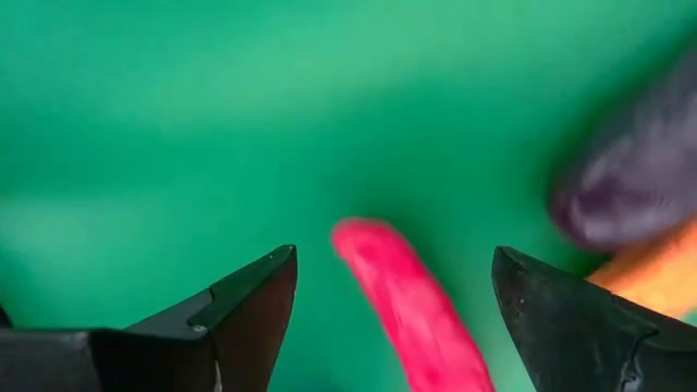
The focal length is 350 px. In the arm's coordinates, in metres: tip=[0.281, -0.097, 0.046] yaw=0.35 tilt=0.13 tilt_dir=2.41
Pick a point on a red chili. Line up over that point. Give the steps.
Red chili: pixel (419, 316)
Spot straight below the gripper: (381, 207)
Gap right in the image ≈ 0.017 m
Gap up in the image ≈ -0.041 m
Image right, in the arm's axes = (cos(yaw), sin(yaw)) = (cos(0.35), sin(0.35)) = (0.939, 0.343)
Image up, in the arm's axes = (-sin(yaw), cos(yaw)) = (-0.343, 0.939)
Move = gap right × image right + gap up × image up = 0.017 × (0.939, 0.343) + (-0.041) × (-0.343, 0.939) = (0.030, -0.033) m
Goal = tip + move = (0.281, -0.097) + (0.030, -0.033) = (0.311, -0.130) m
Length of the move = √(0.030² + (-0.033)²) = 0.045 m
Lined up already (within 0.02 m)? 0.045 ≥ 0.02, so no
